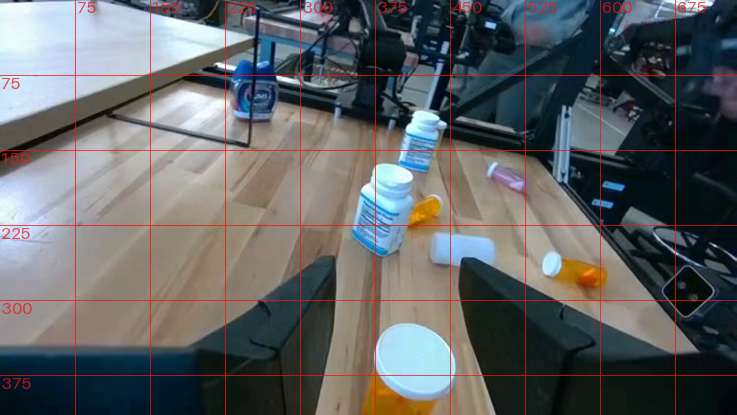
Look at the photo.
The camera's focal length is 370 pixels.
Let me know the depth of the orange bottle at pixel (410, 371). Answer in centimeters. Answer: 19.6cm
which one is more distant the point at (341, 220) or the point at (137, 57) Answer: The point at (341, 220)
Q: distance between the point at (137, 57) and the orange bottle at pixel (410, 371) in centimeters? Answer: 30.0cm
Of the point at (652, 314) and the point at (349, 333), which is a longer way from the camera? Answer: The point at (652, 314)
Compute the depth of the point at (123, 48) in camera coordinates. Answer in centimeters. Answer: 29.9cm
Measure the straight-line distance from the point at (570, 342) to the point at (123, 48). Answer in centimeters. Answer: 36.6cm
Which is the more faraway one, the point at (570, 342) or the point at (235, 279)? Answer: The point at (235, 279)
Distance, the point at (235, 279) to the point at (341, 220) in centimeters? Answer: 14.3cm
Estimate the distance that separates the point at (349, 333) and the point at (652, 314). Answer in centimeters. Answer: 33.2cm
